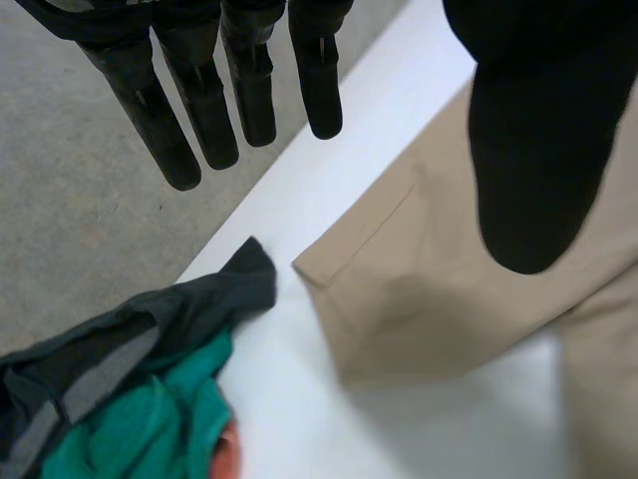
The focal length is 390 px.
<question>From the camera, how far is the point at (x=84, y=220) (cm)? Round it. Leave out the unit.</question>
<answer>60</answer>
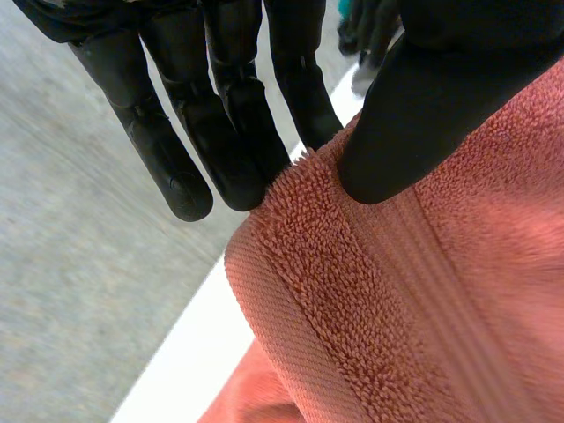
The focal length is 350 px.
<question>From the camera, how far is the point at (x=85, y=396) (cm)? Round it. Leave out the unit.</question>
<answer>56</answer>
